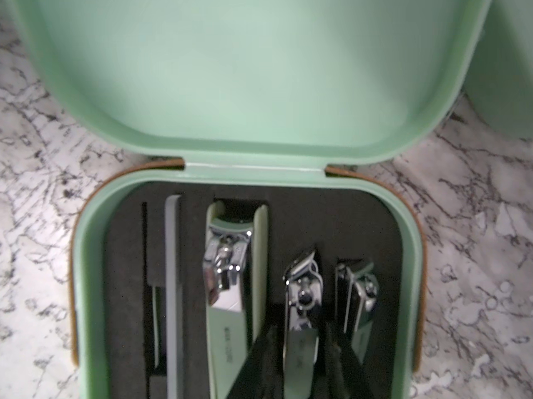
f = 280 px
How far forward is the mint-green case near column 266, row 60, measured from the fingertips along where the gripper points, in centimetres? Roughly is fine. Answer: 1
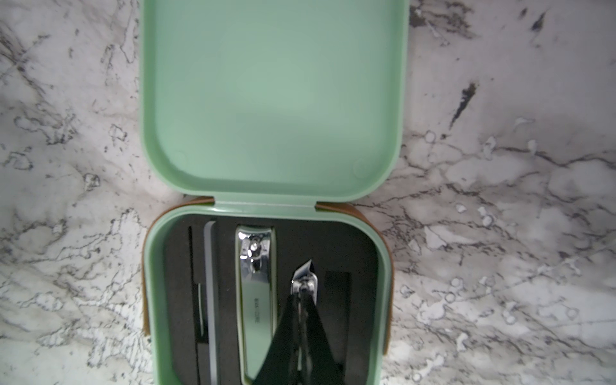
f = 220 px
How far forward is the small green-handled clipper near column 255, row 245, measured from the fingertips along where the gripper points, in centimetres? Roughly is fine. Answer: 1
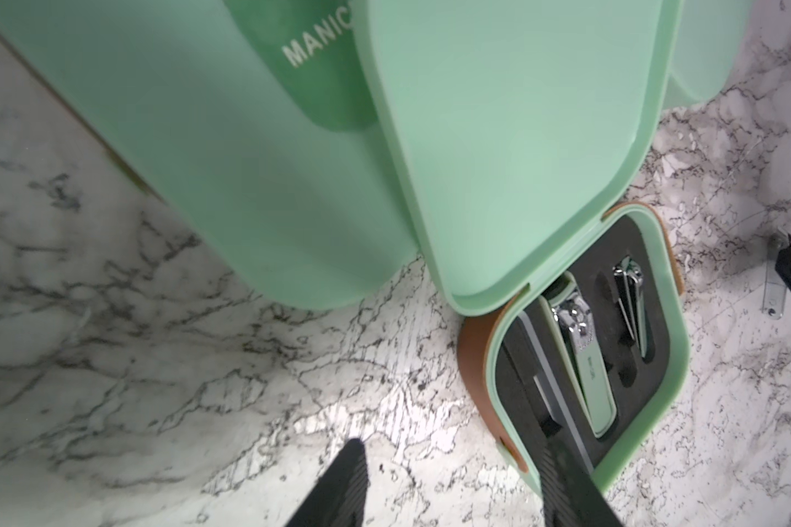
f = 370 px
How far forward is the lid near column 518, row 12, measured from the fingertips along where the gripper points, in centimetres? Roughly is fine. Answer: 3
